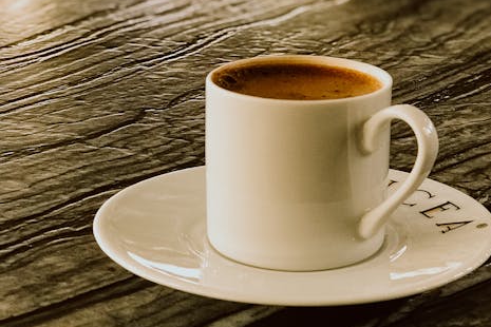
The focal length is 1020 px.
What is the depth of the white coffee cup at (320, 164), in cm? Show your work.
Edges: (205, 155), (437, 155)
True span ≈ 9.5 cm
Span in pixels = 437 - 205 = 232 px
Depth = focal length * true span / span in pixels = 1020 * 9.5 / 232 = 41.8 cm
